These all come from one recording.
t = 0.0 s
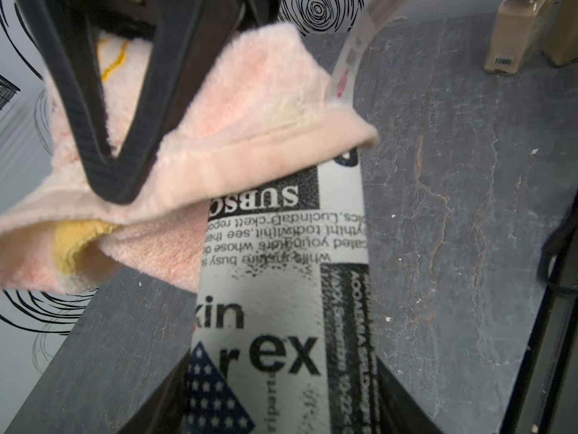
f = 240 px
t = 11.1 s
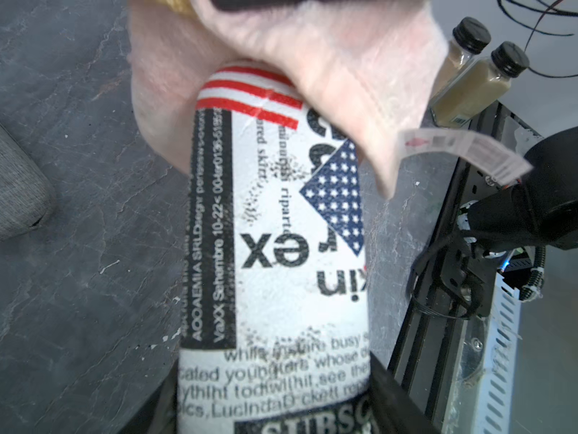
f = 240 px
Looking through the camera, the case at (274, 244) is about 2.9 in away.
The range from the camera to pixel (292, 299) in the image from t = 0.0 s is 2.9 in.
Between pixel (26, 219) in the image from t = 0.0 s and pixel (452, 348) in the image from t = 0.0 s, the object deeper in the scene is pixel (452, 348) in the image from t = 0.0 s.
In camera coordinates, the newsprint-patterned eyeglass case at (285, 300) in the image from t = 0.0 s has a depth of 2.9 in.
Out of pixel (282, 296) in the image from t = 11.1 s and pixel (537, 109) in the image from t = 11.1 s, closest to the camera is pixel (282, 296) in the image from t = 11.1 s.
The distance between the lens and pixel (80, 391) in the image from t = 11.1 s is 6.3 in.
